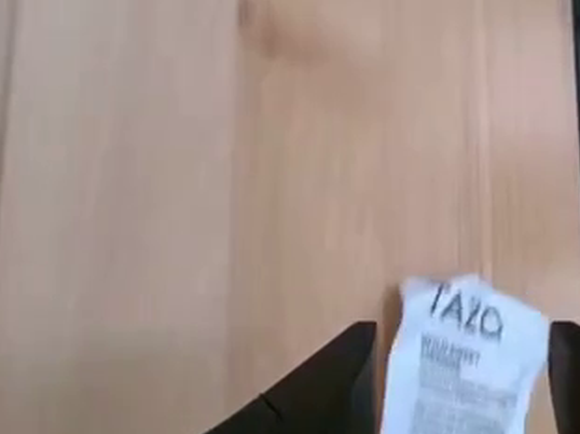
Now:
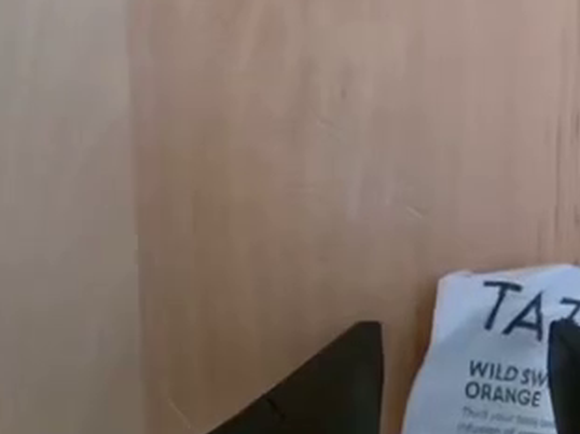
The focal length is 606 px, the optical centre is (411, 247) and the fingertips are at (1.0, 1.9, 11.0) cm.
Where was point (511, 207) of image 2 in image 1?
[435, 242]
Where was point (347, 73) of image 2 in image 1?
[348, 160]
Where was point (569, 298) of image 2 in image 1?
[475, 298]
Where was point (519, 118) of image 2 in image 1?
[438, 194]
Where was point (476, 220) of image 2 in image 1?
[418, 248]
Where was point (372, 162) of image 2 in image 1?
[362, 211]
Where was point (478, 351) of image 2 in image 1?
[427, 328]
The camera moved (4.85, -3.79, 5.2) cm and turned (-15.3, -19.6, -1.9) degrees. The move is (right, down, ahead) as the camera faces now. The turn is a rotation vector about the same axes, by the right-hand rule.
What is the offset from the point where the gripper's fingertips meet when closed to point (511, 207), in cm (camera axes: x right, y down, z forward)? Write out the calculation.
In image 1: (435, 242)
Lens distortion: small
Corrected for the turn = (435, 242) rotated by (15.3, 19.6, 1.9) degrees = (664, 72)
Shift in x = 664 - 511 = 153 px
Pixels from centre = 664 - 411 = 253 px
Depth = (focal length * move right - pixels from centre * move ahead) / shift = (606 * 4.85 - 253 * 5.2) / 153 = (2939.1 - 1315.6) / 153 = 1623.5 / 153 = 10.6 cm
Right of the camera = (x - centre x) * depth / focal length = (511 - 411) * 10.6 / 606 = 1.7 cm
Down from the camera = (y - centre y) * depth / focal length = (207 - 247) * 10.6 / 606 = -0.7 cm
Offset = (right, down, depth) - fingertips = (1.7, -0.7, 10.6) - (1.0, 1.9, 11.0) = (0.7, -2.6, -0.4) cm
If I closed now, would that point be between the fingertips? no
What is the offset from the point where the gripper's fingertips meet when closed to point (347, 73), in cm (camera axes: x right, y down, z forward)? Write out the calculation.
In image 1: (348, 160)
Lens distortion: small
Corrected for the turn = (348, 160) rotated by (15.3, 19.6, 1.9) degrees = (569, -21)
Shift in x = 569 - 347 = 222 px
Pixels from centre = 569 - 411 = 158 px
Depth = (focal length * move right - pixels from centre * move ahead) / shift = (606 * 4.85 - 158 * 5.2) / 222 = (2939.1 - 821.6) / 222 = 2117.5 / 222 = 9.5 cm
Right of the camera = (x - centre x) * depth / focal length = (347 - 411) * 9.5 / 606 = -1.0 cm
Down from the camera = (y - centre y) * depth / focal length = (73 - 247) * 9.5 / 606 = -2.7 cm
Offset = (right, down, depth) - fingertips = (-1.0, -2.7, 9.5) - (1.0, 1.9, 11.0) = (-2.0, -4.6, -1.5) cm
If I closed now, would that point be between the fingertips? no
